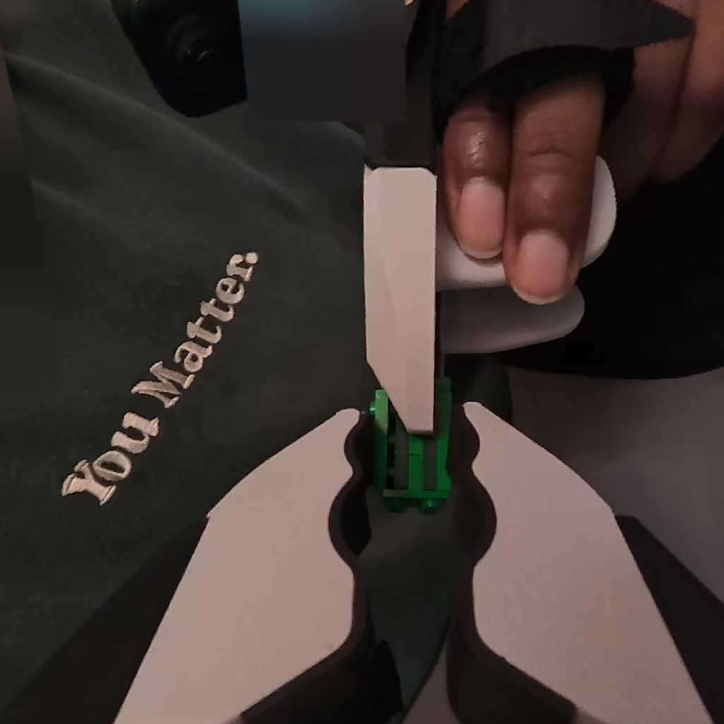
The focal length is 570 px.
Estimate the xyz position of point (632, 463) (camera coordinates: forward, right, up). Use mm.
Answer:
(211, 108, -41)

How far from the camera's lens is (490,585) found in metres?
0.08

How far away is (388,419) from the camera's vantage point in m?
0.13

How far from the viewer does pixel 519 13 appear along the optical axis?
0.12 m

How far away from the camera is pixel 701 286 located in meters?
0.20

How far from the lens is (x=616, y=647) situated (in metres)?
0.06

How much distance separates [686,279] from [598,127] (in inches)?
4.74

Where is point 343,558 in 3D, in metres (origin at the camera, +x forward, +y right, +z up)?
(0.083, -0.002, -0.030)

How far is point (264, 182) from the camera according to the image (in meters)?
0.30

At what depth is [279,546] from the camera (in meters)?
0.09

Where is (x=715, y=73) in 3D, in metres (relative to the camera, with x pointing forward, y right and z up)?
(0.141, 0.085, 0.066)

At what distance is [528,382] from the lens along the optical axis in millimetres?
296

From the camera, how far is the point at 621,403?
233 millimetres
